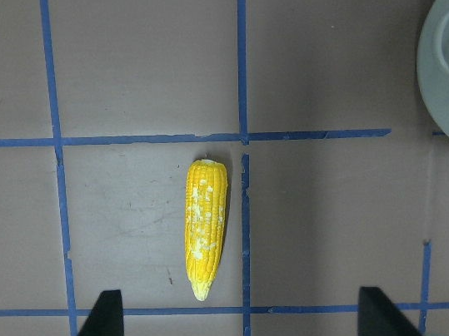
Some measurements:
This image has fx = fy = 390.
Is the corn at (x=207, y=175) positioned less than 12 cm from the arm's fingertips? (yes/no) No.
